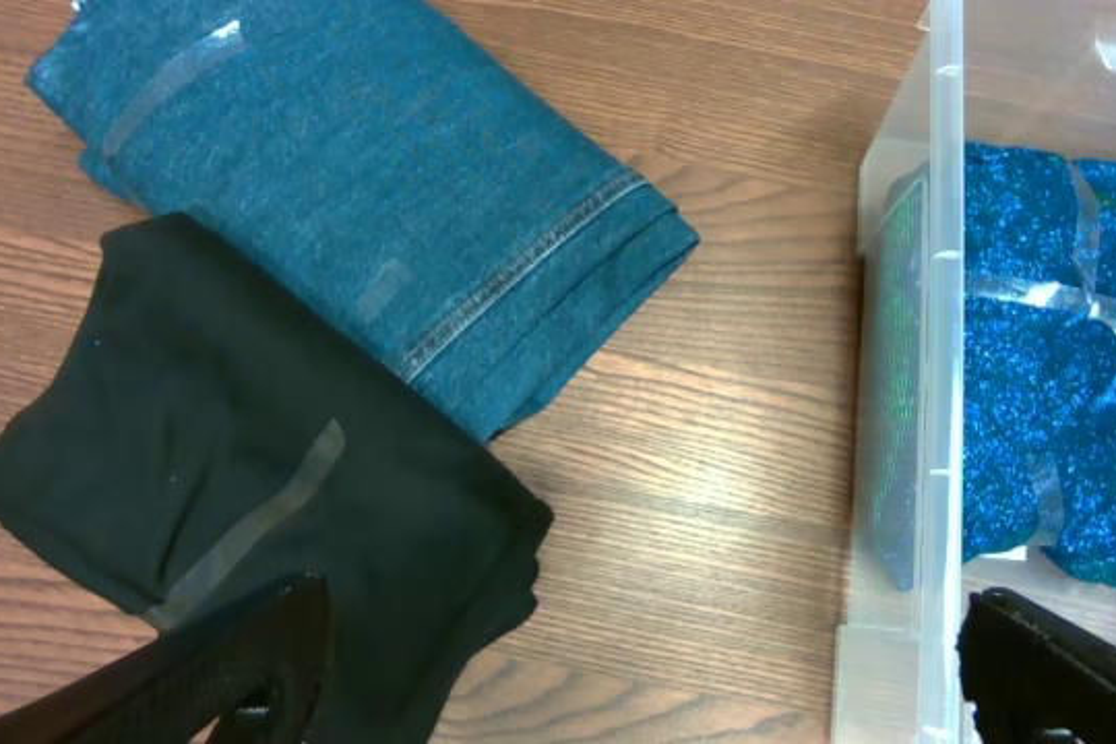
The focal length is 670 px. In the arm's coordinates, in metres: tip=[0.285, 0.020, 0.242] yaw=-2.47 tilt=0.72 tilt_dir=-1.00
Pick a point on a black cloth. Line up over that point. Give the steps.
Black cloth: at (201, 399)
Spot straight below the gripper: (606, 570)
Error right in the picture ≈ -0.182 m
Error up in the picture ≈ 0.072 m
Picture right, in the arm's axes = (cos(yaw), sin(yaw)) = (cos(-2.47), sin(-2.47)) = (-0.783, -0.622)
Picture up, in the arm's axes = (-sin(yaw), cos(yaw)) = (0.622, -0.783)
Move = error right × picture right + error up × picture up = -0.182 × (-0.783, -0.622) + 0.072 × (0.622, -0.783) = (0.187, 0.057) m
Target = tip + move = (0.285, 0.020) + (0.187, 0.057) = (0.472, 0.077) m
Length of the move = √(0.187² + 0.057²) = 0.195 m
Lined up before the move (within 0.02 m)? 0.195 ≥ 0.02, so no
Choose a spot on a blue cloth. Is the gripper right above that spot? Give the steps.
Blue cloth: at (321, 125)
Spot straight below the gripper: (606, 570)
Error right in the picture ≈ -0.145 m
Error up in the picture ≈ 0.208 m
Picture right, in the arm's axes = (cos(yaw), sin(yaw)) = (cos(-2.47), sin(-2.47)) = (-0.783, -0.622)
Picture up, in the arm's axes = (-sin(yaw), cos(yaw)) = (0.622, -0.783)
Move = error right × picture right + error up × picture up = -0.145 × (-0.783, -0.622) + 0.208 × (0.622, -0.783) = (0.243, -0.073) m
Target = tip + move = (0.285, 0.020) + (0.243, -0.073) = (0.528, -0.053) m
Length of the move = √(0.243² + (-0.073)²) = 0.254 m
Lined up (within 0.02 m)? 0.254 ≥ 0.02, so no
